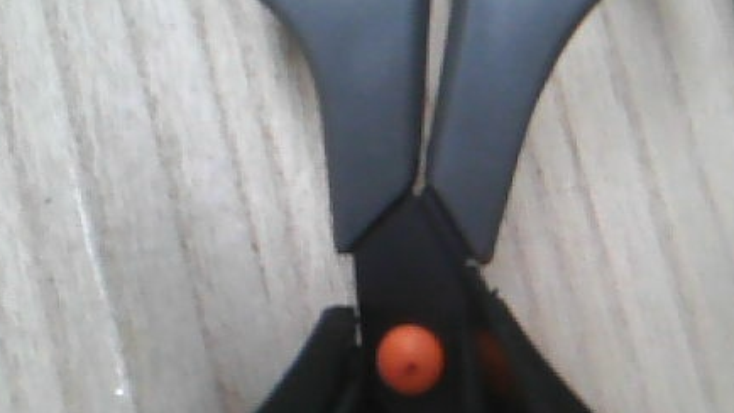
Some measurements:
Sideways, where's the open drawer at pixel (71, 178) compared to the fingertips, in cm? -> Close to 6.1 centimetres to the left.
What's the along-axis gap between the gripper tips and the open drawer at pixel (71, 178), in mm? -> 37 millimetres from the fingertips.
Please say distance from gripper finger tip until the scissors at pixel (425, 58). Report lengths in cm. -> 4.3 centimetres from the fingertips.
